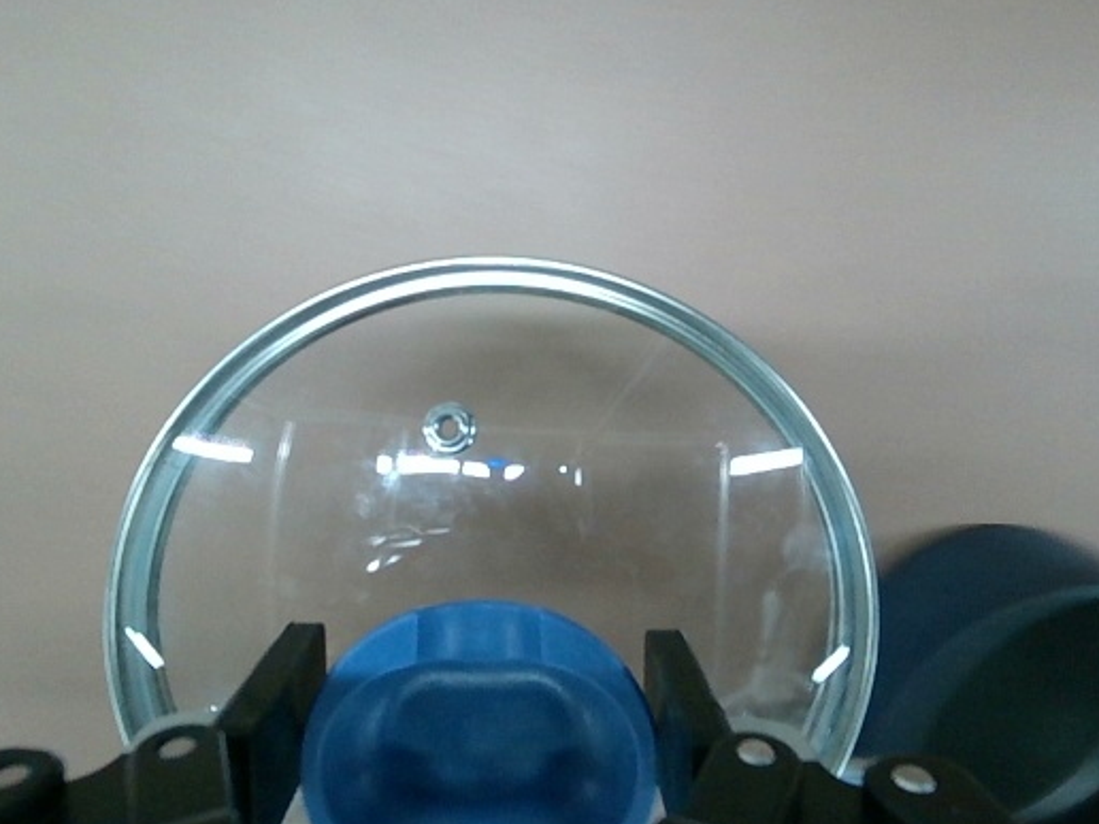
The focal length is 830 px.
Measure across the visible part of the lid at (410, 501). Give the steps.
Physical size ≈ 16.8 cm
Opposite edges: (133, 489), (861, 522)
Size in pixels = √((861 − 133)² + (522 − 489)²) = 729 px
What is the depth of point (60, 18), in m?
0.339
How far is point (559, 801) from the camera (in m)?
0.137
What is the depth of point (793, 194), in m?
0.354
